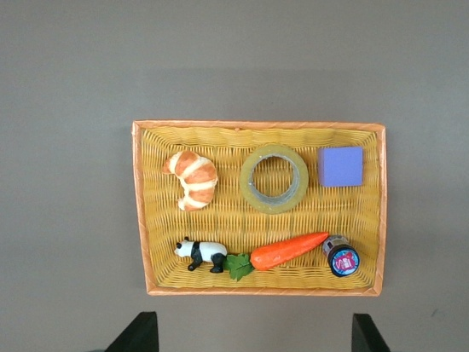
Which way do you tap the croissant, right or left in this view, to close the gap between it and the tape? Right.
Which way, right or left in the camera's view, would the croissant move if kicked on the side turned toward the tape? Left.
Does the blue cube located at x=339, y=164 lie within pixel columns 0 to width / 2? No.
